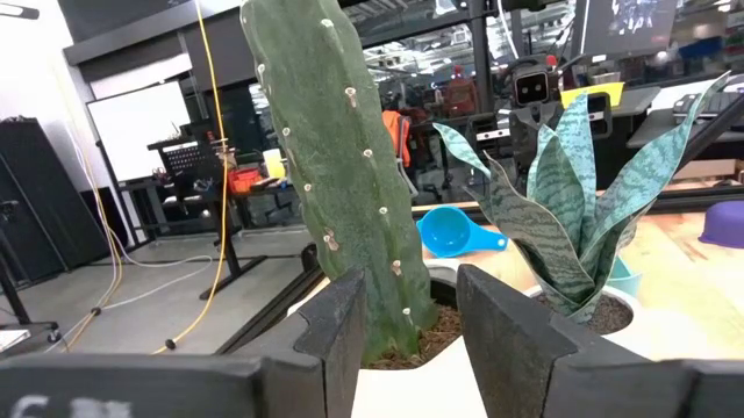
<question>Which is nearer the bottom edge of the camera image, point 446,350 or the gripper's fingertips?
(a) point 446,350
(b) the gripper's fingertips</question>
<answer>(a) point 446,350</answer>
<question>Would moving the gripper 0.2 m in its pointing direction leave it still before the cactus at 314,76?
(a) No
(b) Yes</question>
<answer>(a) No</answer>
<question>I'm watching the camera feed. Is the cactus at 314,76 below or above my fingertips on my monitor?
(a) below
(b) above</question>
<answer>(b) above</answer>
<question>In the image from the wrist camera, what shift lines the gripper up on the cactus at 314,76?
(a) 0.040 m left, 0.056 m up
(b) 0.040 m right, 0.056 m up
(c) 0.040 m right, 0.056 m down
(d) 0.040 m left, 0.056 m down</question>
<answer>(a) 0.040 m left, 0.056 m up</answer>
